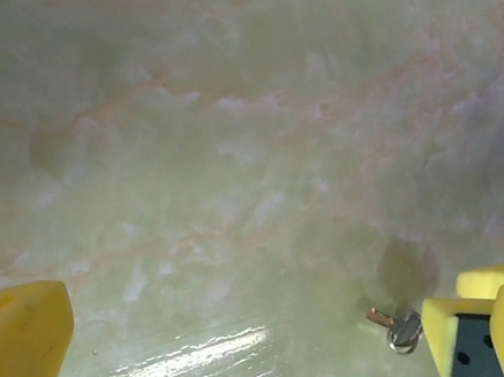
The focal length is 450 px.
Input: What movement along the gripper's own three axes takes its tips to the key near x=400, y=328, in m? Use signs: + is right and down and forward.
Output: +0.071, +0.158, +0.111
